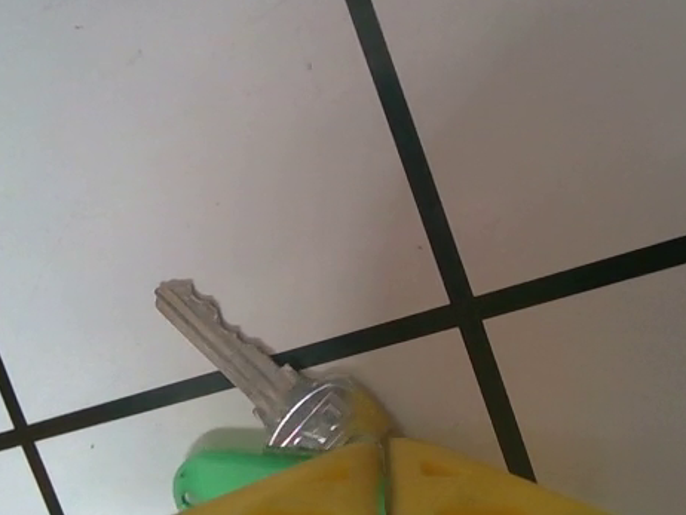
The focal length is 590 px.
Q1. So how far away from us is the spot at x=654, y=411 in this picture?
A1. 0.09 m

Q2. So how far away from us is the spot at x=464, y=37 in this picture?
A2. 0.09 m

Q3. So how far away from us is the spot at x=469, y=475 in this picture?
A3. 0.08 m

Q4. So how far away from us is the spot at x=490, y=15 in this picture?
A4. 0.08 m

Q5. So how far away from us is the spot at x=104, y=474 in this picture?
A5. 0.12 m

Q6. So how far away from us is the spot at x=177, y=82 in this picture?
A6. 0.10 m

